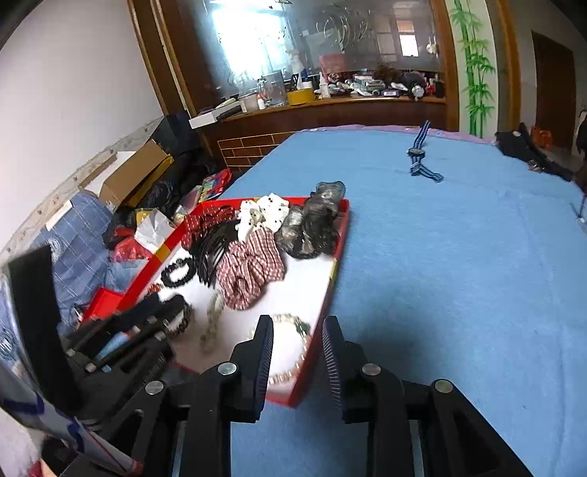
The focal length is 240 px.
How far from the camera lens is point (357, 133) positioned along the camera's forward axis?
0.641 metres

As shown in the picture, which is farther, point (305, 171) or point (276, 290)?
point (305, 171)

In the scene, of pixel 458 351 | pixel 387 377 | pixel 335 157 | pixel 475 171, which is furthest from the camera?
pixel 335 157

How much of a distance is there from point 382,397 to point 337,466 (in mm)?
133

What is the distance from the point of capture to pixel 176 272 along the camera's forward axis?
32.4 centimetres

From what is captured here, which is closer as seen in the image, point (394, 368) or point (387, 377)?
point (387, 377)

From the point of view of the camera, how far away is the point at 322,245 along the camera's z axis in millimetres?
250

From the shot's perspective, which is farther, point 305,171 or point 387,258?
point 305,171

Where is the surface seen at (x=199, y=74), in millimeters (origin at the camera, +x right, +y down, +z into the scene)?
(-532, -951, 1076)

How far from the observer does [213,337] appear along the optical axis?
23.0cm

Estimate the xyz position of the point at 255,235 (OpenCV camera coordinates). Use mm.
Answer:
(-44, -4, 279)

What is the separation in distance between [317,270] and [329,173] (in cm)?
26.0

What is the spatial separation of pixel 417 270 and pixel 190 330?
264 millimetres

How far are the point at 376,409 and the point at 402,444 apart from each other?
0.052 feet

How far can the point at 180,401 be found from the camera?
0.062m

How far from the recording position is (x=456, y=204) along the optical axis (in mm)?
316

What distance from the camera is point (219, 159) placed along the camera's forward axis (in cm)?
129.5

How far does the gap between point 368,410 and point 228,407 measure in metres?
0.045

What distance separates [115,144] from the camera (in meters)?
1.158

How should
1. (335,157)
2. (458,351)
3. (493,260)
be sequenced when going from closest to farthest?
(458,351)
(493,260)
(335,157)

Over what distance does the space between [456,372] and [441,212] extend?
23.7 cm

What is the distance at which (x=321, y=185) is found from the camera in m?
0.266

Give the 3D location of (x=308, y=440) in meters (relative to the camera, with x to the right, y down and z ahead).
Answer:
(0.011, 0.156, 0.140)
